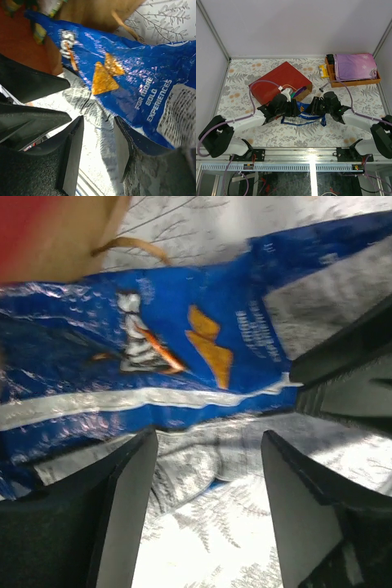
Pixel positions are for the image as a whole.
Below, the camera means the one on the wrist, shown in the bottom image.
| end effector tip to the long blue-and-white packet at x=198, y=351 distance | 5.6 cm |
